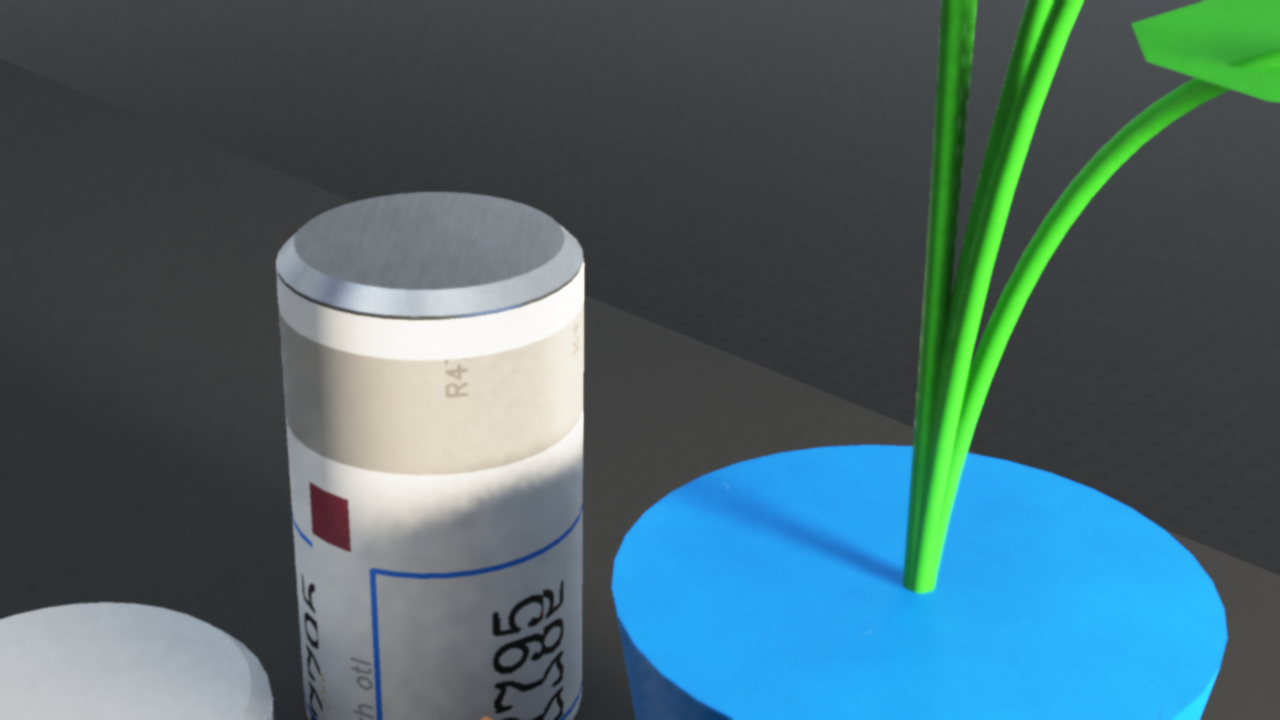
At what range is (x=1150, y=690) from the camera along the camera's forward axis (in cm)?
31.4

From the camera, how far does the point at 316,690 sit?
17.57 inches

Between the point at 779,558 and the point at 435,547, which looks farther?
the point at 435,547

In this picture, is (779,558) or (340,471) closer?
(779,558)

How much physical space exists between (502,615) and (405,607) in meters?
0.021

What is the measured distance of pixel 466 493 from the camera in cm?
41.0

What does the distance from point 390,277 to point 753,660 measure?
0.408 ft

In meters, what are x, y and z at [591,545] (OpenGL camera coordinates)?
(-0.014, -0.052, -0.543)

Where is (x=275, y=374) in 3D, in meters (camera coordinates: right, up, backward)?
(-0.120, -0.005, -0.640)

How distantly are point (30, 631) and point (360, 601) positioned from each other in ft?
0.252

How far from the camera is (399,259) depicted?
408mm

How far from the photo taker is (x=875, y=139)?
357.8 cm

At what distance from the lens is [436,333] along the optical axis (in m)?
0.393

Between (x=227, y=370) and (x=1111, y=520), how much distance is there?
35.7cm

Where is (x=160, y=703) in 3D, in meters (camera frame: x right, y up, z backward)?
(-0.101, -0.073, -0.411)

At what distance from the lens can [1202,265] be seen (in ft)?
9.973

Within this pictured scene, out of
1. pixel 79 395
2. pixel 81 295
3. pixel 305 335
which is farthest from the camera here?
pixel 81 295

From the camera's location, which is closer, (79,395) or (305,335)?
(305,335)

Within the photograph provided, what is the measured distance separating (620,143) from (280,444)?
9.741 ft

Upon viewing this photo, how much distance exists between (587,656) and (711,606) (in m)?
0.163

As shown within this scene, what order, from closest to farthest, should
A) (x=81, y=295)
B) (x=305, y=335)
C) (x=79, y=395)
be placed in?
1. (x=305, y=335)
2. (x=79, y=395)
3. (x=81, y=295)

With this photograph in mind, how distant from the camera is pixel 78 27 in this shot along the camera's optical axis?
4.179 meters

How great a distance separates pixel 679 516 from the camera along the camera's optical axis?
0.364 metres
